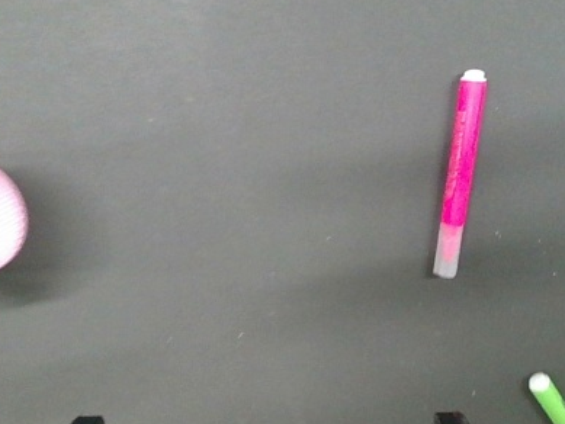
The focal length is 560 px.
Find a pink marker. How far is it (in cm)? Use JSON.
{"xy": [461, 174], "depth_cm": 35.5}
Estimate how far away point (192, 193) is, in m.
0.366
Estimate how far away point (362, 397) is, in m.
0.413
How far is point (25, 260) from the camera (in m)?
0.377
